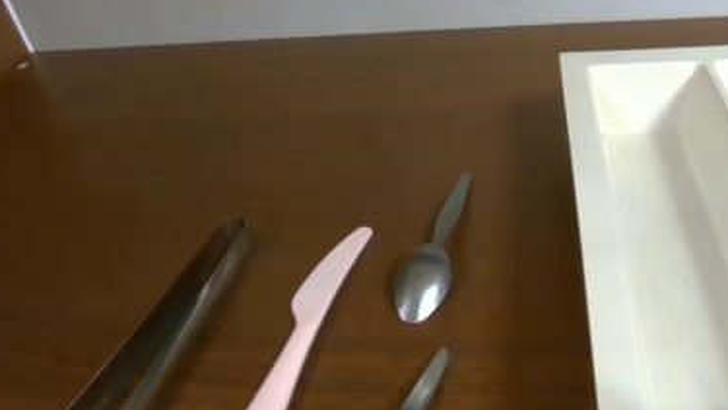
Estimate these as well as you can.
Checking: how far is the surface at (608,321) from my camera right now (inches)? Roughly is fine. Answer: 9in, roughly.
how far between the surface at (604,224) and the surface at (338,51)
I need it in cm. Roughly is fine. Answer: It comes to 38cm.
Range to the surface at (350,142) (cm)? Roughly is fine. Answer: About 47cm.
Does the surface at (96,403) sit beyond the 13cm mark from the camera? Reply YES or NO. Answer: YES
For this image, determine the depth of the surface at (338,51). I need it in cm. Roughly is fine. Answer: The camera is 60cm from the surface at (338,51).
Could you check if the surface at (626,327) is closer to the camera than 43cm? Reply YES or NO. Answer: YES
